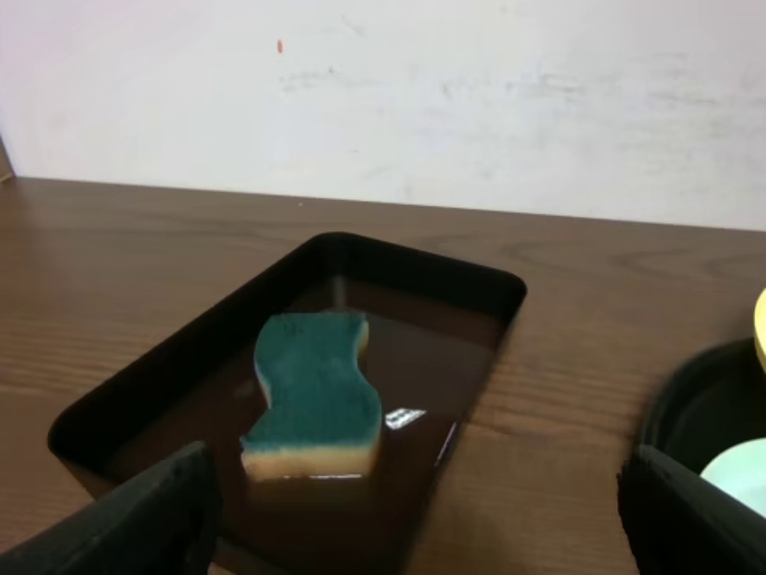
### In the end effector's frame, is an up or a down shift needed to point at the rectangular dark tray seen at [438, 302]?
down

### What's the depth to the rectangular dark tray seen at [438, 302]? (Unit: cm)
43.3

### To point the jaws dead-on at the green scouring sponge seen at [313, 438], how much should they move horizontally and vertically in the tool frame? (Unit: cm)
left 5.7, down 11.8

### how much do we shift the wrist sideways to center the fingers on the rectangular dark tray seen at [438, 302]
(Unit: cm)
right 1.3

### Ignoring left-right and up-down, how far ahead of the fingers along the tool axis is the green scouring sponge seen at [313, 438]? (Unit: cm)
13.9

